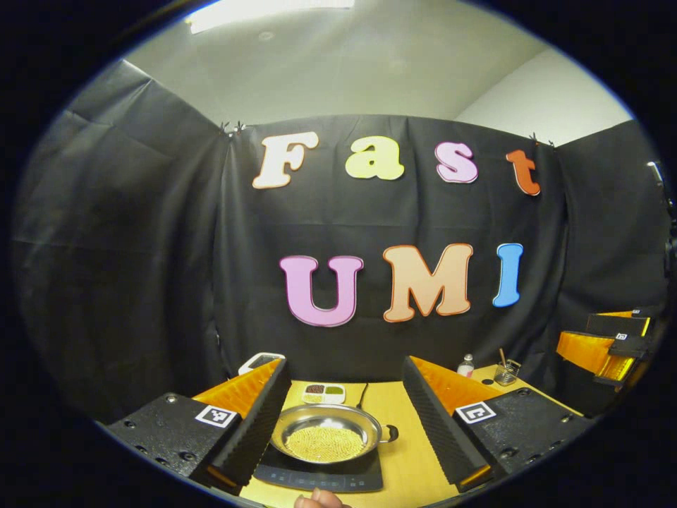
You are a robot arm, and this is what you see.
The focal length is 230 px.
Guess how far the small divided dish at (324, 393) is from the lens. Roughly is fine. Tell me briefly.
About 27 inches.
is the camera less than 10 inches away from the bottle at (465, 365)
No.
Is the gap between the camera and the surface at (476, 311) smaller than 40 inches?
Yes.
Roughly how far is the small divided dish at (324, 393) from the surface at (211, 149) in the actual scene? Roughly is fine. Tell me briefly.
That's roughly 49 inches.
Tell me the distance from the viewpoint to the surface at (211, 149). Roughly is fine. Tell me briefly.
About 31 inches from the camera.
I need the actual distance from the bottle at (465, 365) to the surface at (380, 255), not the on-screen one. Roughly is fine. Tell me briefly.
approx 22 inches
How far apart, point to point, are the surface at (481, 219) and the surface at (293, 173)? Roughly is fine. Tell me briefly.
About 30 inches.
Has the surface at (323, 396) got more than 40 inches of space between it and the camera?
No.
